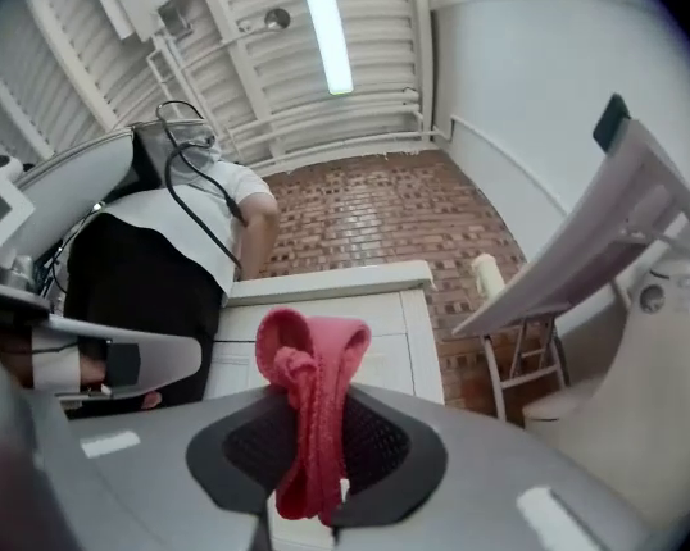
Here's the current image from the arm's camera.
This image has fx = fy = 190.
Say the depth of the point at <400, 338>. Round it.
Somewhere near 14 in.
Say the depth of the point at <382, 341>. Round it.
Somewhere near 14 in.
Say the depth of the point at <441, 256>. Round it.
Somewhere near 40 in.
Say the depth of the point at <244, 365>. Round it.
Somewhere near 14 in.
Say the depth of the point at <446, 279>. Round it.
Somewhere near 37 in.
